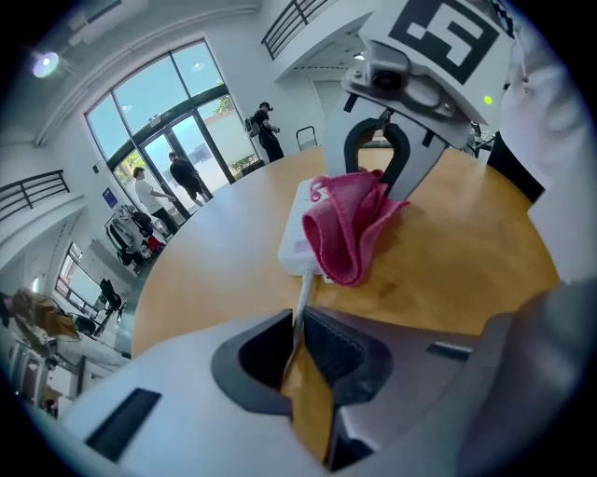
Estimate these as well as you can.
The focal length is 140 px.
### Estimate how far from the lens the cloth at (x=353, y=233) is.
about 8.8 cm

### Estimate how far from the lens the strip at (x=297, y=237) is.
about 13.6 cm

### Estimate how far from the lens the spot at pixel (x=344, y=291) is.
about 11.9 cm

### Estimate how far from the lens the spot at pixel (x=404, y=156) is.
about 8.5 cm

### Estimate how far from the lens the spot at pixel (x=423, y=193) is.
about 17.1 cm

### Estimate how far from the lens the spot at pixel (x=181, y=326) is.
about 13.8 cm

